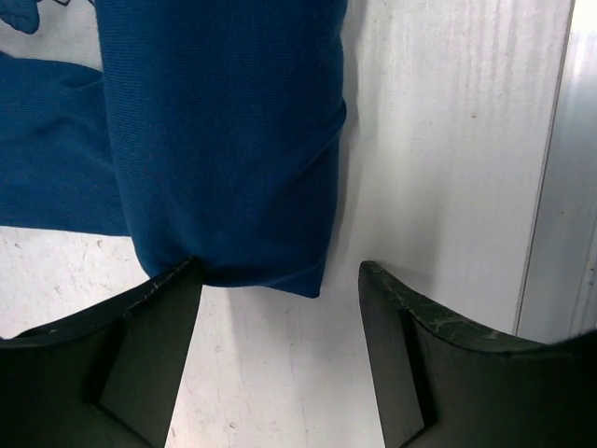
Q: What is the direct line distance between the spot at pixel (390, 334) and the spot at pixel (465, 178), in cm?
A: approximately 6.2 centimeters
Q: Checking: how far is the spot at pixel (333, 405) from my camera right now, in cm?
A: approximately 18.3 centimeters
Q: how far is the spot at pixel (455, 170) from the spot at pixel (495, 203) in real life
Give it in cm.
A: approximately 1.9 centimeters
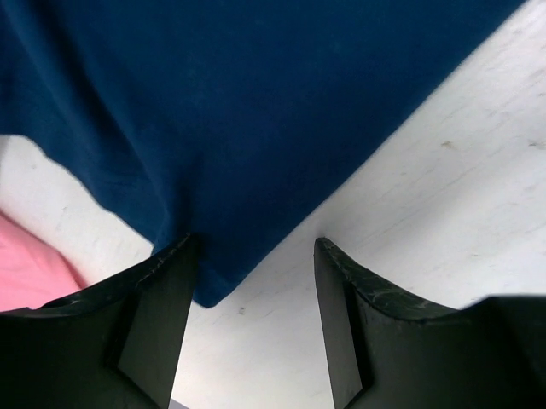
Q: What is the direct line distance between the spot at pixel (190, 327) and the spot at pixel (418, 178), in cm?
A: approximately 16.4 centimeters
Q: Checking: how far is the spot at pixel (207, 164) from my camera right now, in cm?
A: approximately 13.4 centimeters
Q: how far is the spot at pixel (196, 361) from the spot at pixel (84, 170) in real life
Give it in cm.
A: approximately 15.7 centimeters
